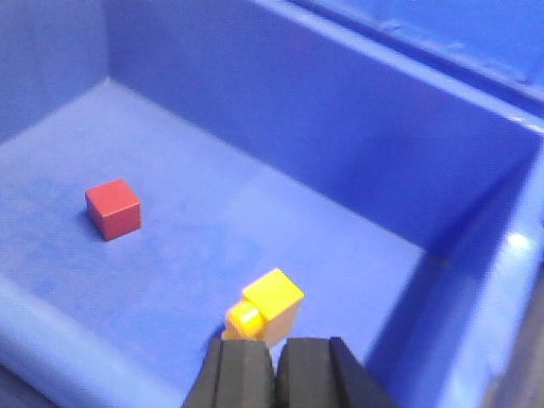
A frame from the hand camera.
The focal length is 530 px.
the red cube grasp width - 4.7 centimeters
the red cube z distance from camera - 44.9 centimeters
